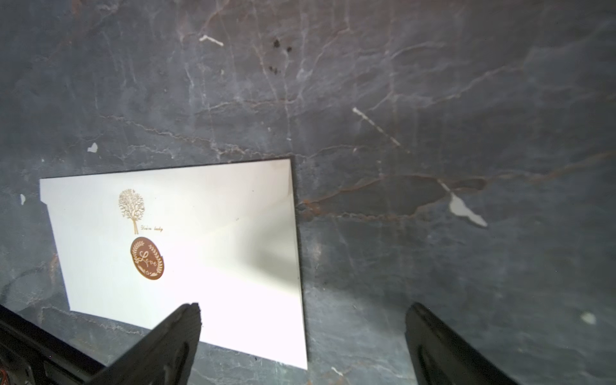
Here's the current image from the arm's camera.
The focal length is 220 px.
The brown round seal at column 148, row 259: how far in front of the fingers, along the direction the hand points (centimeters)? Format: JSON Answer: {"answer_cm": 5}
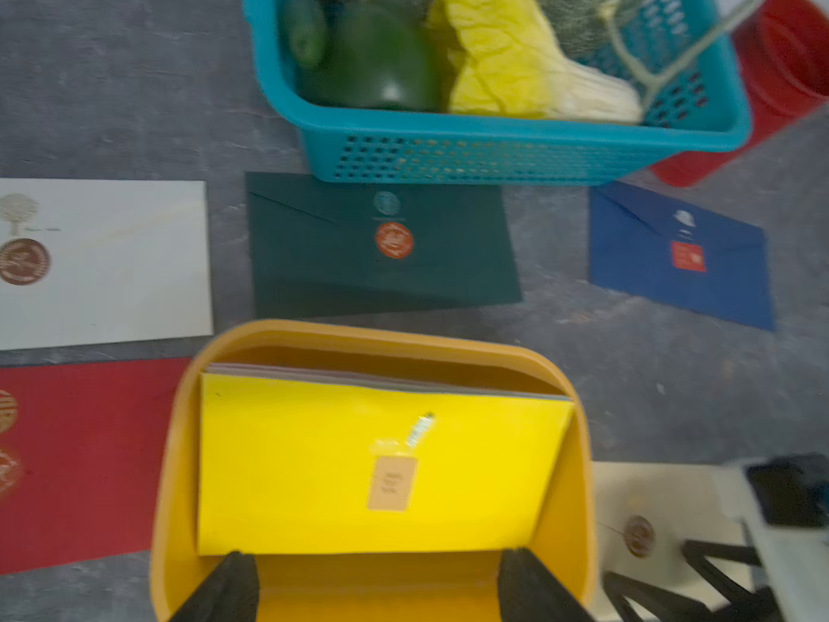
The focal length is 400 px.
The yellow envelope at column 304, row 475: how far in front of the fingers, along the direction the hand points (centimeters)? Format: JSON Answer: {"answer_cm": 10}
